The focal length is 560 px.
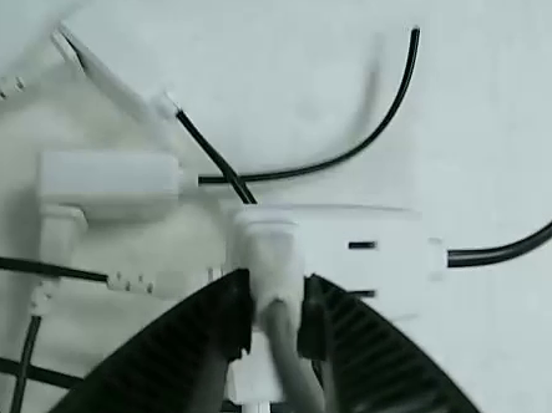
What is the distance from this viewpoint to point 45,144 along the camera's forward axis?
0.23m

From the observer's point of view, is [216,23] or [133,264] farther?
[216,23]

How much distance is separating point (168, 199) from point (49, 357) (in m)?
0.07

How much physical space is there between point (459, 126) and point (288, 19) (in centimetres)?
9.4

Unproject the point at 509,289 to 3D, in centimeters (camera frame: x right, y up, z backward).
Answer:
(10.0, -3.6, -24.5)

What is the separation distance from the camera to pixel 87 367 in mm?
214

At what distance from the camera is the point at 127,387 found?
3.68 inches

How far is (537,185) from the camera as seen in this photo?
0.26 meters

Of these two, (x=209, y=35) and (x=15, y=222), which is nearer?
(x=15, y=222)

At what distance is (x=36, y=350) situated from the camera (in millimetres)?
213

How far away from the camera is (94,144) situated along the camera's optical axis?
23.5cm

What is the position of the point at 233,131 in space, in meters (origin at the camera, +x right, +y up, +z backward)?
(-0.019, 0.033, -0.247)

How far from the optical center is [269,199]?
0.24 m

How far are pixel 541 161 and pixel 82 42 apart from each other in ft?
0.68

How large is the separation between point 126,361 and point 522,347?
193 millimetres

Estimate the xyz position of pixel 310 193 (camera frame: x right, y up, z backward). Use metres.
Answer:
(0.015, 0.006, -0.244)

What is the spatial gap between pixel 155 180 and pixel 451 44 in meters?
0.16

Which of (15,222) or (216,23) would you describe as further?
(216,23)

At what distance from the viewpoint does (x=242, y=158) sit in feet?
0.80

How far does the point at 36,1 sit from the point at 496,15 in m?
0.22

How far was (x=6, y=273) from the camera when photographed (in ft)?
0.71
